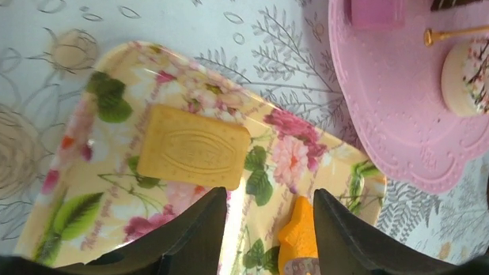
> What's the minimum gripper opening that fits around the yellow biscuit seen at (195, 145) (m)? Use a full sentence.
The width of the yellow biscuit seen at (195, 145) is 0.035 meters.
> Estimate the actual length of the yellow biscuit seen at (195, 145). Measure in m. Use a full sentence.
At full length, the yellow biscuit seen at (195, 145) measures close to 0.054 meters.
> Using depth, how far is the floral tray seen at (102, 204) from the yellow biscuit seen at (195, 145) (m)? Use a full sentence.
The yellow biscuit seen at (195, 145) lies at a distance from the floral tray seen at (102, 204) of about 0.052 meters.
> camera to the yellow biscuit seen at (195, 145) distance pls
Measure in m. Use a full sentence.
From where the picture was taken, the yellow biscuit seen at (195, 145) is about 0.173 meters away.
